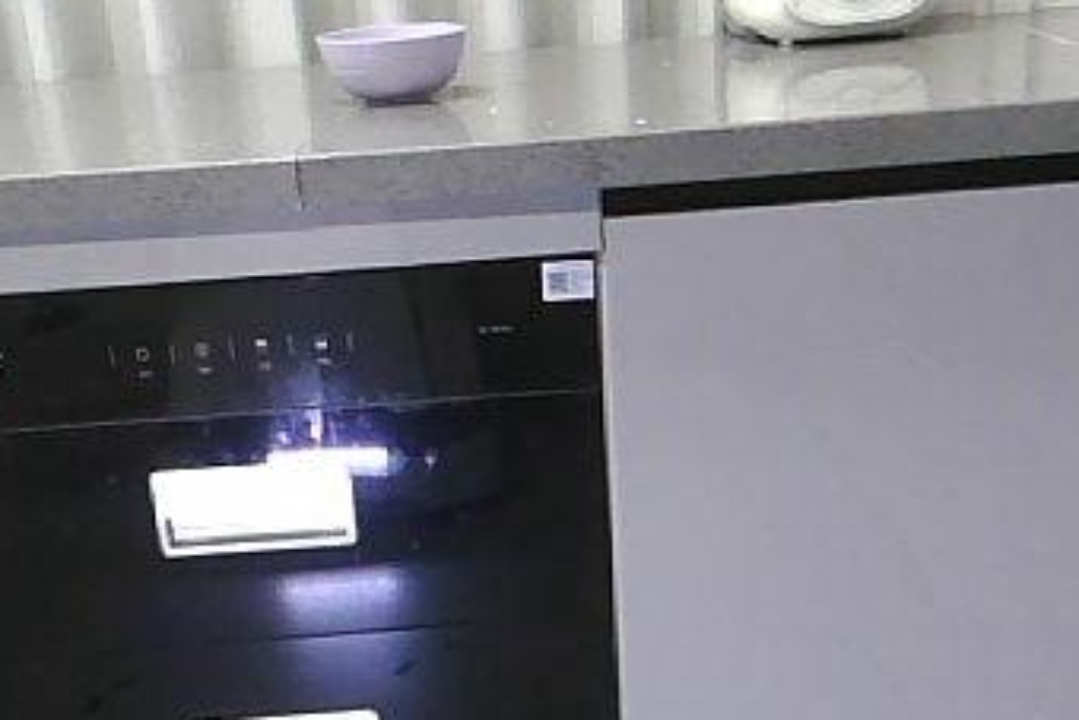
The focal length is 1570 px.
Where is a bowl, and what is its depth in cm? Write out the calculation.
Position in the image: (388, 61)
Edges: (325, 63), (458, 63)
Size in the image = 458 - 325 = 133 px
Physical size: about 11.5 cm
Depth = focal length * physical size / size in the image = 1570 * 11.5 / 133 = 135.8 cm
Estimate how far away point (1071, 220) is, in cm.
120.3
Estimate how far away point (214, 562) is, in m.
1.313
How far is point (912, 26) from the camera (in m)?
1.630
